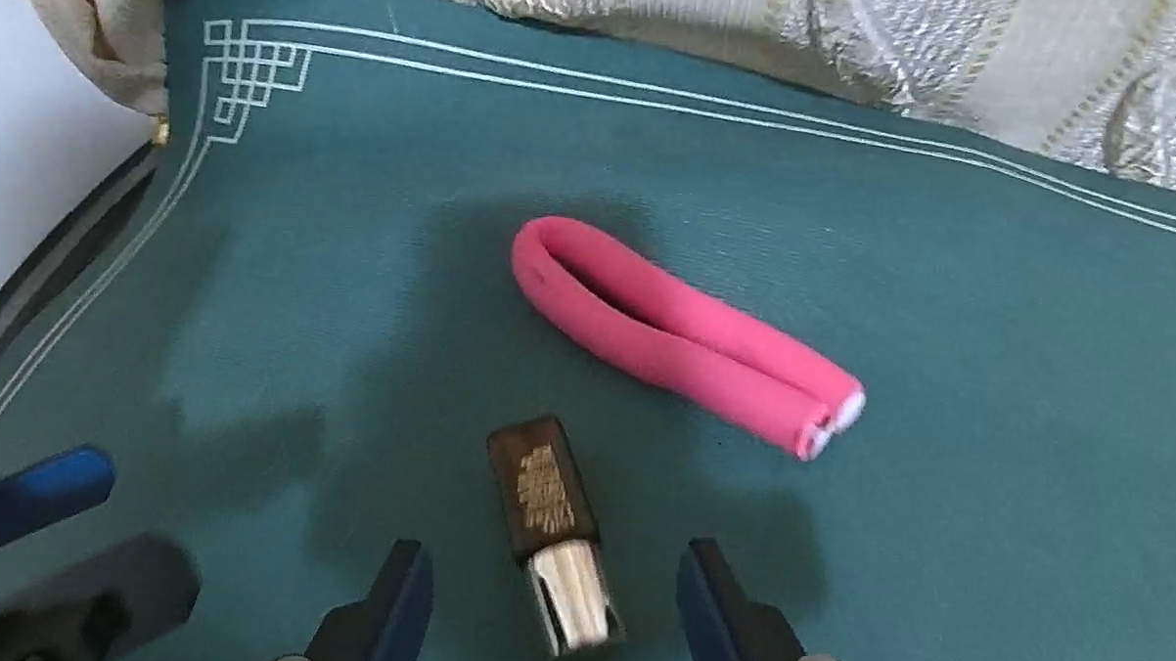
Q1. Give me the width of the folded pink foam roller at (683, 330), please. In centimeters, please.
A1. I'd say 3.0 centimeters.

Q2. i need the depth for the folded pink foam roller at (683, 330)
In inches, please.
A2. Around 6.4 inches.

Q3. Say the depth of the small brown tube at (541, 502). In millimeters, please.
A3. That's 134 millimeters.

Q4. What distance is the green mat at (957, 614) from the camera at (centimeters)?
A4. It's 11.5 centimeters away.

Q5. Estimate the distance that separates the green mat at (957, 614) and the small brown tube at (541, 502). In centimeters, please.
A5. That's roughly 10.6 centimeters.

